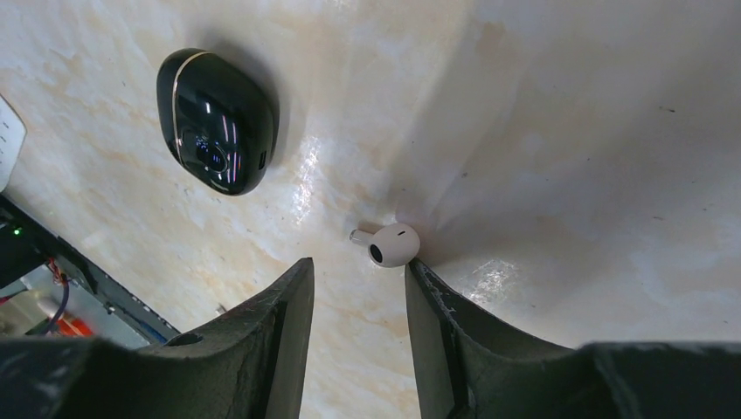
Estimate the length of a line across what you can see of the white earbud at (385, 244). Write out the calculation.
Actual size ≈ 1.5 cm
Edge pixels: (382, 227), (389, 267)
Apparent size = sqrt((389 - 382)^2 + (267 - 227)^2) = 41 px
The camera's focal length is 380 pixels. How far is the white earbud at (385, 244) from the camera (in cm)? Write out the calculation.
Depth = focal length * actual size / apparent size = 380 * 1.5 / 41 = 13.9 cm
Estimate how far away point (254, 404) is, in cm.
6.7
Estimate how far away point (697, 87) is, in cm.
7.5
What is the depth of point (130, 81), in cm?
17.7
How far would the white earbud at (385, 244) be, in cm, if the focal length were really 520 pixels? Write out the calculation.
Depth = focal length * actual size / apparent size = 520 * 1.5 / 41 = 19.0 cm
